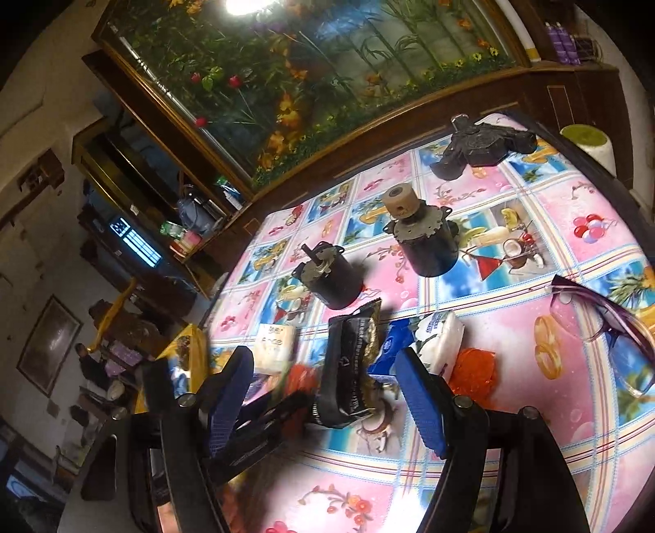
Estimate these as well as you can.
Pixel (371, 467): less than 10 inches from camera? Return JSON. Answer: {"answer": true}
Where along the depth axis is pixel (364, 313), counting from the camera in inches? Return JSON. Answer: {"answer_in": 9.6}
Find the distance between pixel (429, 247) and the camera. [inches] Return JSON. Answer: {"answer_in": 9.0}
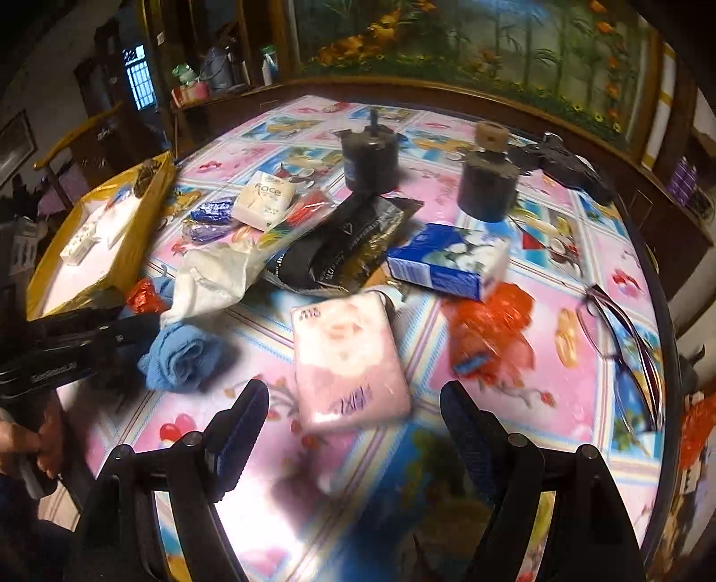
Pixel (184, 357): less than 3 inches from camera? Return JSON. Answer: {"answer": false}
Where along the depth axis is pixel (530, 327), counting from the camera in inches? Return JSON. Answer: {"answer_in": 6.8}
Find the distance between pixel (466, 246) and the camera. [inches] Return JSON. Answer: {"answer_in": 6.3}
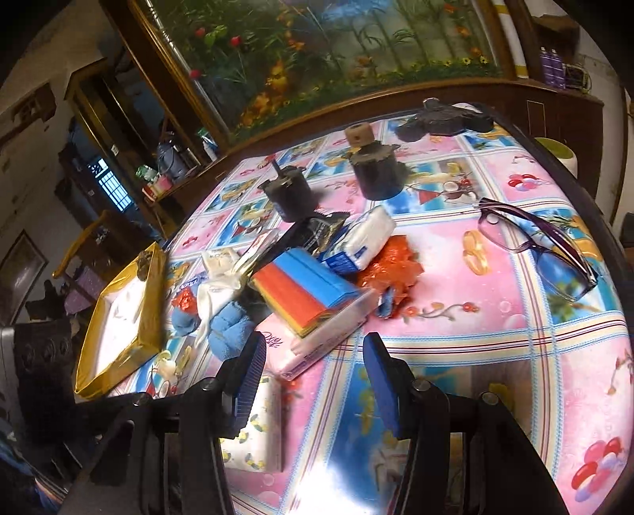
Pixel (318, 475): less than 3 inches from camera? Return JSON. Answer: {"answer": false}
Where along the depth axis is pixel (209, 159), counting from the camera in inches? Return JSON. Answer: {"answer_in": 60.8}
Find the distance between pixel (313, 389) and the camera. [inches] Return JSON. Answer: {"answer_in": 6.6}
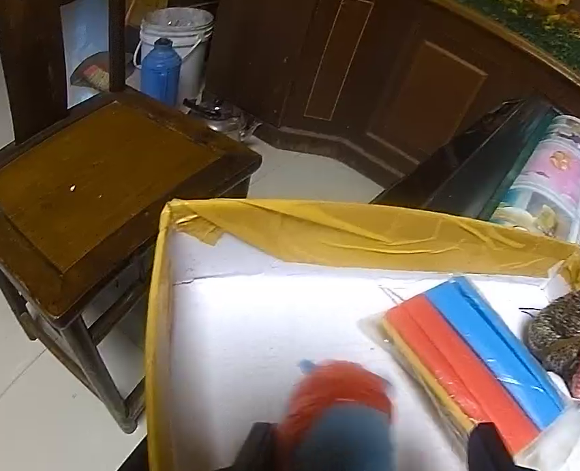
Pixel (193, 185): less than 40 inches from camera? Return JSON. Answer: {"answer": true}
Where along the depth axis is pixel (498, 93), counting from the camera in inches? Return JSON. Answer: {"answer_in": 45.1}
Find the distance between pixel (433, 112) and the camera. [inches] Return JSON. Answer: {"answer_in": 52.1}
